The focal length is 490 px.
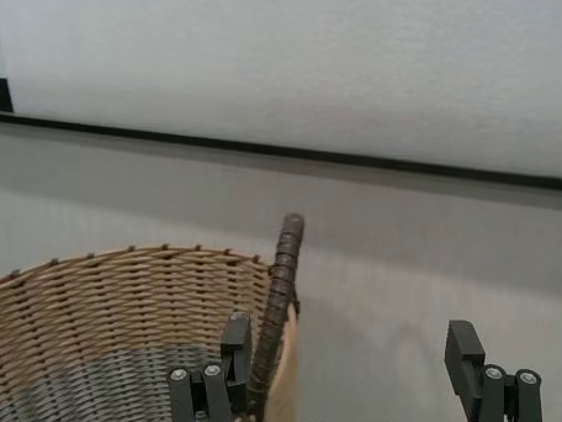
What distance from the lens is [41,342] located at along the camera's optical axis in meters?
0.516

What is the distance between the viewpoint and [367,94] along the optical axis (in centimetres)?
46.8

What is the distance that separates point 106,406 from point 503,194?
1.587ft

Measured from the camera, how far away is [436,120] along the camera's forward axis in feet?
1.470

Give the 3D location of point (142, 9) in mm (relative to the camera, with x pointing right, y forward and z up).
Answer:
(-152, 543, 223)

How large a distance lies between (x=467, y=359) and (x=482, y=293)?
0.392 m

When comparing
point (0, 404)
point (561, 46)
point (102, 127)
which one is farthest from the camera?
point (102, 127)

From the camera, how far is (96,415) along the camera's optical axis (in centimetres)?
55.2

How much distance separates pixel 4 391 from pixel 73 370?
0.064 metres

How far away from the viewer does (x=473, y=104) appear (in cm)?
42.9

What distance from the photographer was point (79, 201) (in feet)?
2.375

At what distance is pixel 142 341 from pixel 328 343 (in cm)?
22.6

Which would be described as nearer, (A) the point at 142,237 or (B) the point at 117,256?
(B) the point at 117,256

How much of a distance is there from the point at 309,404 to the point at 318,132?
15.13 inches

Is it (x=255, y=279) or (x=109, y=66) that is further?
(x=109, y=66)

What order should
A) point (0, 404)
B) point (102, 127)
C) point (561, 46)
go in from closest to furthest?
point (561, 46) < point (0, 404) < point (102, 127)

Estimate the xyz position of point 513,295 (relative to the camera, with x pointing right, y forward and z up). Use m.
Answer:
(0.245, 0.496, -0.089)

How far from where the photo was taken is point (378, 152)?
48.3 cm

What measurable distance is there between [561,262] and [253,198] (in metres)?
0.344

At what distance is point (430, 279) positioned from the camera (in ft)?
1.740

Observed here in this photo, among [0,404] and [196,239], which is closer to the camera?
[0,404]

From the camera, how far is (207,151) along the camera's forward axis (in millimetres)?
598

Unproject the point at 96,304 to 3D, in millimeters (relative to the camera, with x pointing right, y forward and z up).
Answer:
(-197, 537, -100)
